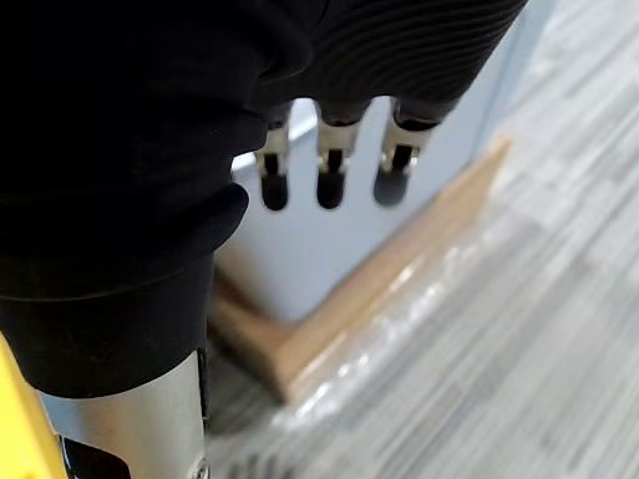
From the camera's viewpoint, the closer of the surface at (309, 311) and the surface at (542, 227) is the surface at (309, 311).
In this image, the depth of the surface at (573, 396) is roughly 55.8 cm.
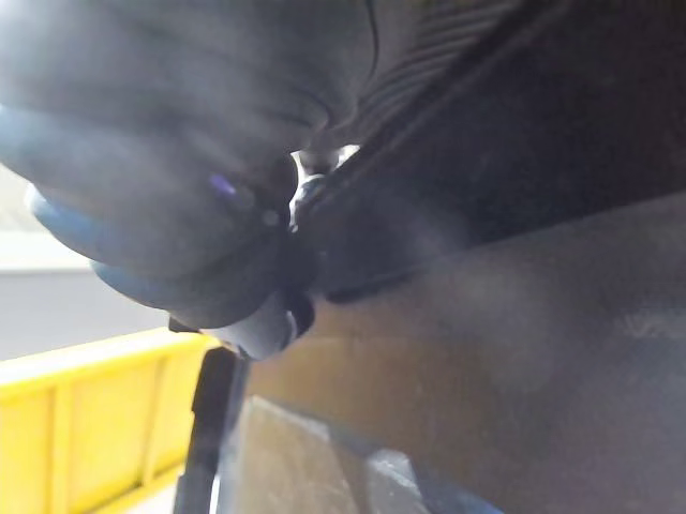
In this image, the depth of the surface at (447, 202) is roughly 7.1 cm.
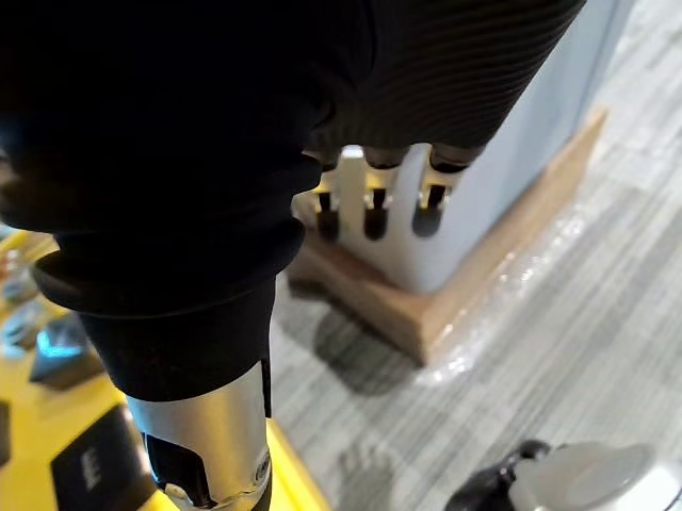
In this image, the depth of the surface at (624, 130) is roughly 68.8 cm.
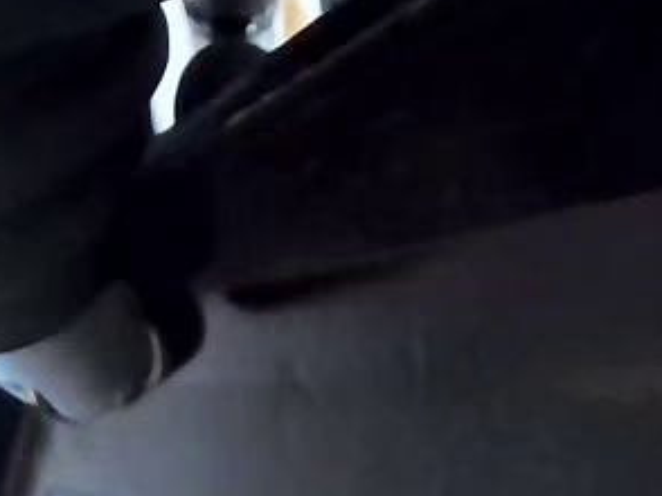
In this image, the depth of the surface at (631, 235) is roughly 7.3 cm.
